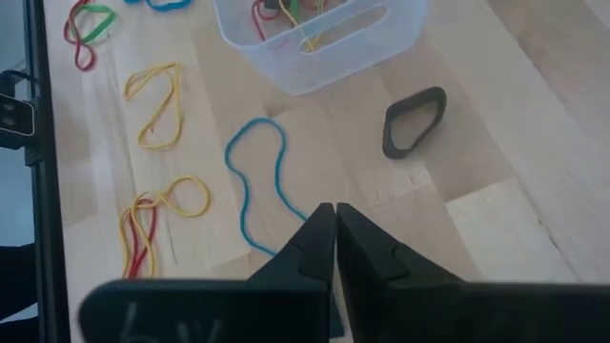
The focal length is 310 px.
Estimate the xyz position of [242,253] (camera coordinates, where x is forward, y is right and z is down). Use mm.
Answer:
(237, -48, 64)

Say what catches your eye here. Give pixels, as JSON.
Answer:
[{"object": "thick black band", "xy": [413, 121]}, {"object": "long blue band", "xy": [257, 181]}]

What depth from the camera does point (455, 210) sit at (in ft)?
0.66

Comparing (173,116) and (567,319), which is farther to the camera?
(173,116)

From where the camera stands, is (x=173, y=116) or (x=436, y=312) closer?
(x=436, y=312)

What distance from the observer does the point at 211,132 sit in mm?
272

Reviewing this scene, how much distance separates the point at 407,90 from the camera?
230mm

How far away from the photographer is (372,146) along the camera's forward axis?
22.8 centimetres

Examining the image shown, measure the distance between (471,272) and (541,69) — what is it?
0.14 meters

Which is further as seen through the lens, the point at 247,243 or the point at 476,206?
the point at 247,243

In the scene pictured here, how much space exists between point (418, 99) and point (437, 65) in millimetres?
38

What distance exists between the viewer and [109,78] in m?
0.33

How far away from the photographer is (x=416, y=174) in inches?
8.43

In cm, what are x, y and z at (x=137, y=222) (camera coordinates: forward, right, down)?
(27.1, -14.8, 4.6)

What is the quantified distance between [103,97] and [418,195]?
1.067ft

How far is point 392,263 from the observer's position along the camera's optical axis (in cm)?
6.5

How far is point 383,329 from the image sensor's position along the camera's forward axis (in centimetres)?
6.3

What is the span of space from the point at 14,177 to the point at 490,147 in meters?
0.45
